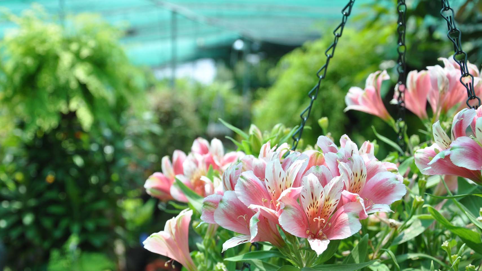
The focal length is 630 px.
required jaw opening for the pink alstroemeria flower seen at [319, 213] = 2.2 inches
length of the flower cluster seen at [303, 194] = 5.8 inches
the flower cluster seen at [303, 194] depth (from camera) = 18.1 inches
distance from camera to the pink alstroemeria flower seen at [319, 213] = 18.1 inches
